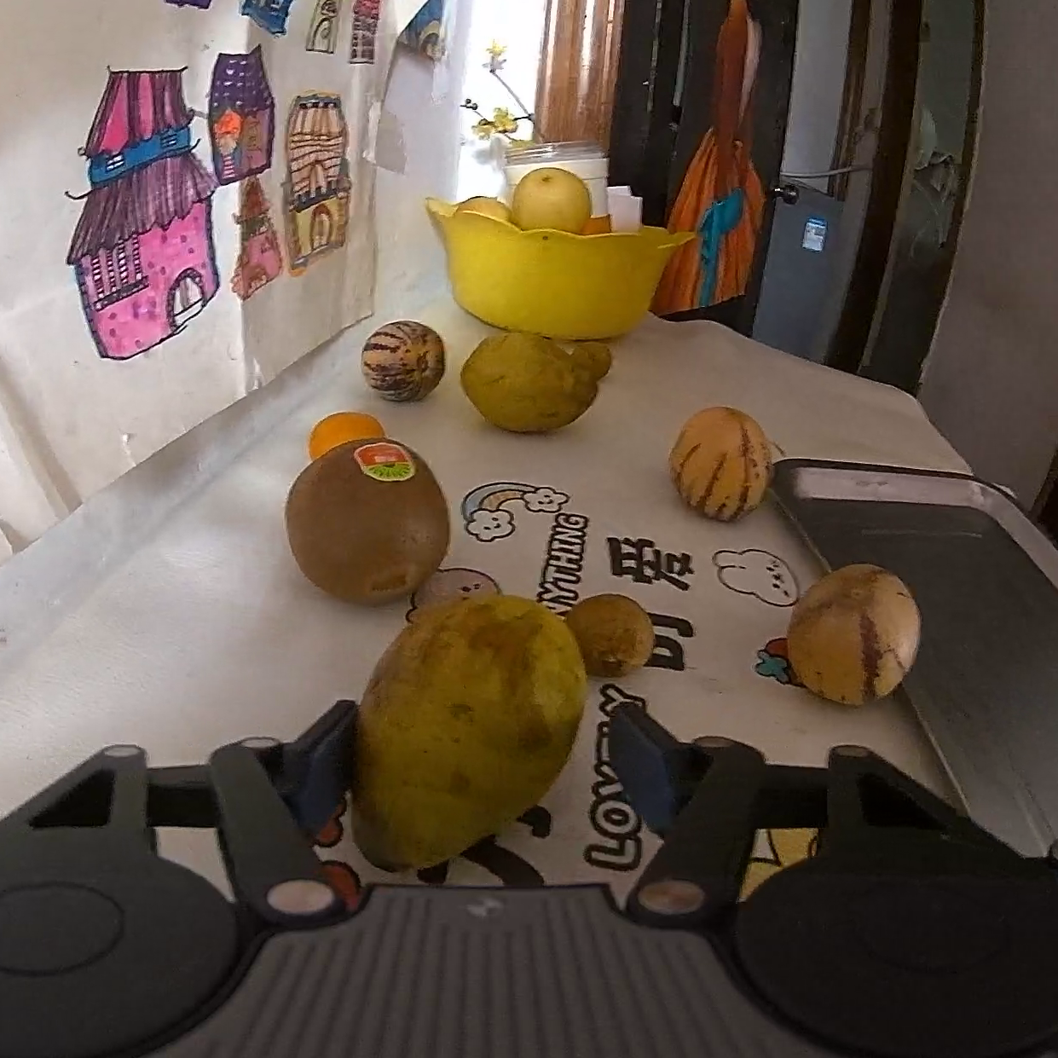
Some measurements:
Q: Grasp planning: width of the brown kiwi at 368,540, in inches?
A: Approximately 2.1 in.
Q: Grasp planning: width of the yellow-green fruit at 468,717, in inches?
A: Approximately 1.8 in.
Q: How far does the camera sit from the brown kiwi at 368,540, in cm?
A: Approximately 19.7 cm.
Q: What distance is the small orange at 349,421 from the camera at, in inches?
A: Approximately 10.7 in.
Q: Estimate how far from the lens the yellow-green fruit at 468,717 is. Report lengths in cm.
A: Approximately 12.3 cm.
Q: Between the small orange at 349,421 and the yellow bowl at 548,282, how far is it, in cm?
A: Approximately 23.3 cm.
